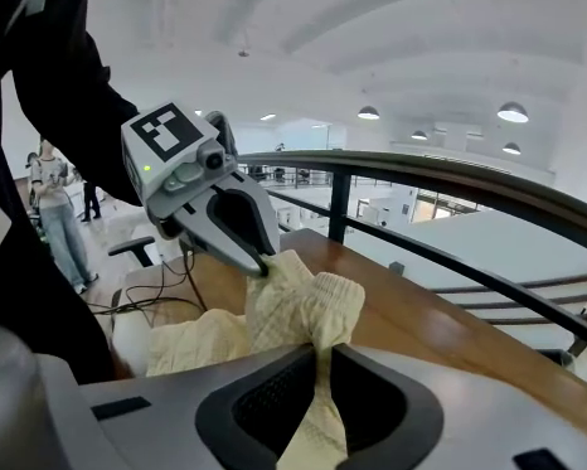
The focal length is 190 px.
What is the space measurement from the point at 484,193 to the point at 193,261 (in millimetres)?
728

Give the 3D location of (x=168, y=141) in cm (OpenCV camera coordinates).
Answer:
(-12.1, -8.9, 16.1)

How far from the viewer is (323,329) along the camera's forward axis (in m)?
0.103

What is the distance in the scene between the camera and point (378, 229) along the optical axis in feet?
1.972

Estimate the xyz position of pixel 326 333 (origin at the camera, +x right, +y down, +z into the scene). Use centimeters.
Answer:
(1.8, 5.8, 10.1)

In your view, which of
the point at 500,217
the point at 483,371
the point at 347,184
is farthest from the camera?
the point at 500,217

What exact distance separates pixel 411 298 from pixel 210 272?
18.77 inches

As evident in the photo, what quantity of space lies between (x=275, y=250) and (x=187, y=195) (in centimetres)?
10.5

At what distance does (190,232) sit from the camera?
0.570 ft

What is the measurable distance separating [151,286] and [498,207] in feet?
2.588

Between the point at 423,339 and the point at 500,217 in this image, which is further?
the point at 500,217

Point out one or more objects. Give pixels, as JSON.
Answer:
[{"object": "fabric", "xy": [294, 300]}]

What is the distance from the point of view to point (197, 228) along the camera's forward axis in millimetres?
176

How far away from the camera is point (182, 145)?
0.550ft

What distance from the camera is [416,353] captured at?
225 mm

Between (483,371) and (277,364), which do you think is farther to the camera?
(483,371)

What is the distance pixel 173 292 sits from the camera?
37.7cm

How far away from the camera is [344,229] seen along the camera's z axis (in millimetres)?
721
